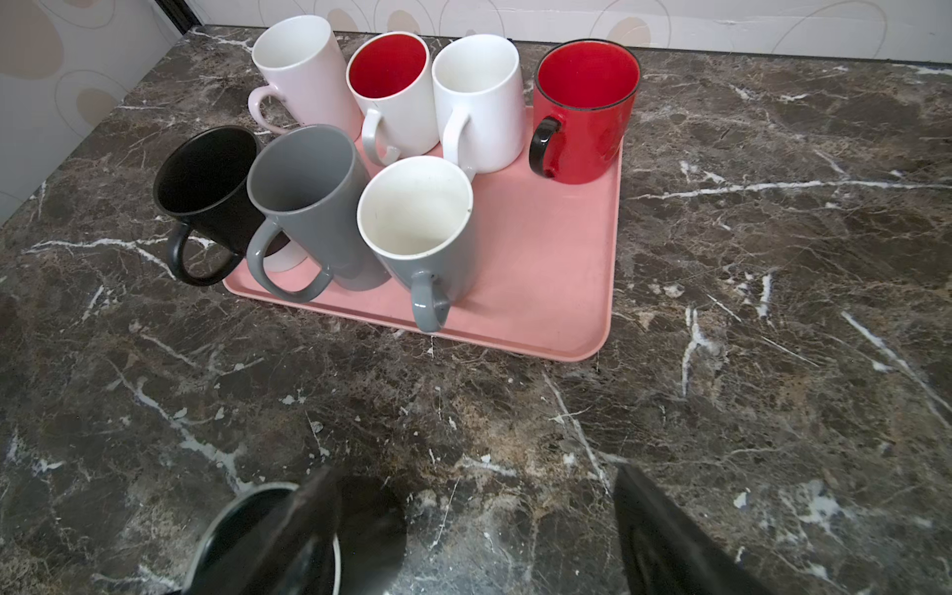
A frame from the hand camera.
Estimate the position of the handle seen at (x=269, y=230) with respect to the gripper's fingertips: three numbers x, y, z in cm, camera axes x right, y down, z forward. (-14.3, -9.2, 13.7)
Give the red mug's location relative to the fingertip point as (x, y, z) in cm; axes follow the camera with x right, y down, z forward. (10.8, -24.4, 21.6)
